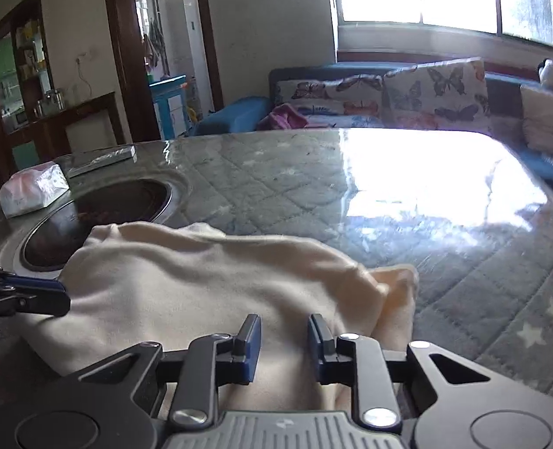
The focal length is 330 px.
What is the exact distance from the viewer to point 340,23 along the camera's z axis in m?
2.247

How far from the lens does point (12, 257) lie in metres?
0.335

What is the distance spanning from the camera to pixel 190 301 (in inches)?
7.82

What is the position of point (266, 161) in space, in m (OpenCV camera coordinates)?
(-0.015, -0.092, 0.469)

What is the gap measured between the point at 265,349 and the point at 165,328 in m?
0.069

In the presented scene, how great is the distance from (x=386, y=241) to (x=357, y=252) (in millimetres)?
32

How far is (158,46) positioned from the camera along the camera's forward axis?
132.68 inches

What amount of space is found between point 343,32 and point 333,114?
1.095m

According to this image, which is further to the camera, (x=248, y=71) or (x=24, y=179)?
(x=248, y=71)

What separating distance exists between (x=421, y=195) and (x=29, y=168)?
0.651 meters

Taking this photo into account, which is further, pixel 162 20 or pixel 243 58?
pixel 162 20

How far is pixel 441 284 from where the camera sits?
21.1 cm

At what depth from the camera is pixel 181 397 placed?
6.2 centimetres

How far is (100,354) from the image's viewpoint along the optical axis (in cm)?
16.3

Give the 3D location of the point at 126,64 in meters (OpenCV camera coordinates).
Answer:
(-1.178, -1.271, 2.132)

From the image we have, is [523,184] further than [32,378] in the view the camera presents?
Yes

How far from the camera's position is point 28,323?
0.191 metres
